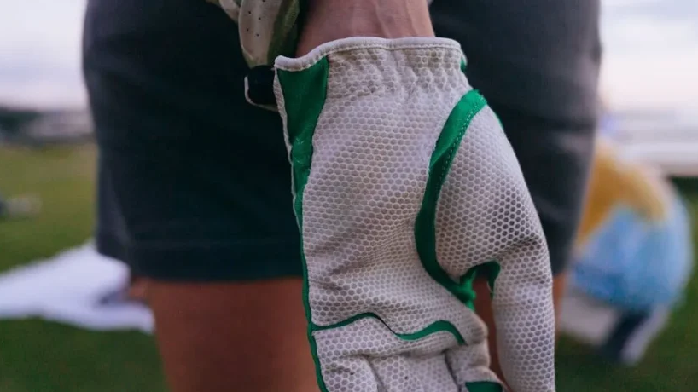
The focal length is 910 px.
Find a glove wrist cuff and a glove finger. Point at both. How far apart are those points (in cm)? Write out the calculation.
Glove wrist cuff: pixel (380, 45), depth: about 40.2 cm
Glove finger: pixel (500, 250), depth: about 43.1 cm
Offset across the image: about 10.9 cm
Depth offset = 43.1 - 40.2 = 2.9 cm
Distance = sqrt(offset across the image^2 + depth offset^2) = sqrt(10.9^2 + 2.9^2) = 11.3 cm
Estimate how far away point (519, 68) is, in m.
0.486
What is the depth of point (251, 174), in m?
0.495
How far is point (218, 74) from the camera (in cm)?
47.7
